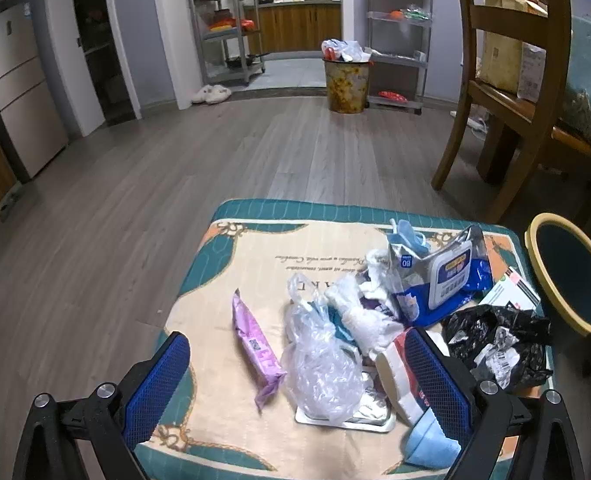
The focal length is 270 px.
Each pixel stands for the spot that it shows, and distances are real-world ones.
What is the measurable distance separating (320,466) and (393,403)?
0.093 meters

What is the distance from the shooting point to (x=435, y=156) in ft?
3.213

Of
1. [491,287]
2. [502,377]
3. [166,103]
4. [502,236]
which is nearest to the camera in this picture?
[502,377]

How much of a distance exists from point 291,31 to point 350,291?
3418mm

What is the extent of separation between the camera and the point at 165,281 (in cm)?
62.8

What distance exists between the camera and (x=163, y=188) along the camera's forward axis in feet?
3.033

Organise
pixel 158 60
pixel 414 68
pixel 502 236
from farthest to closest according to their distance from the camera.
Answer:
pixel 158 60 > pixel 414 68 > pixel 502 236

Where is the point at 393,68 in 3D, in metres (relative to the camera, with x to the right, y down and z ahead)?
(0.550, -0.994, 1.236)

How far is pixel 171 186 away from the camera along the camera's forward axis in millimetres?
925

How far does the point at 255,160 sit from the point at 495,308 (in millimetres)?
927

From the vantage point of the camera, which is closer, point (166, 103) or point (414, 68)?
point (414, 68)

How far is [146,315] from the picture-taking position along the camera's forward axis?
562 millimetres

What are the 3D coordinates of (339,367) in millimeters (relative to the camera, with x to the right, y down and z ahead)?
(39, 112, 215)

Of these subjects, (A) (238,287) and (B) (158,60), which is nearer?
(A) (238,287)

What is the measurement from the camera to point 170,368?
8.4cm

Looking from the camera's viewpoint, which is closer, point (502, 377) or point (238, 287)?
point (502, 377)

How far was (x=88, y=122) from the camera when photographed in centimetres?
176.8

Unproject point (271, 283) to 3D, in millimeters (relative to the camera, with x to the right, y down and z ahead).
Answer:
(-30, 54, 328)

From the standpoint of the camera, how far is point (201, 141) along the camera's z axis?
117.0cm

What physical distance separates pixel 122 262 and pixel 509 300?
90.1 centimetres

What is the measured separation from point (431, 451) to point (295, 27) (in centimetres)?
357.8

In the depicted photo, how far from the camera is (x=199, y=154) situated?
3.533ft

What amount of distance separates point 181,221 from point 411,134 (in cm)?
105.4
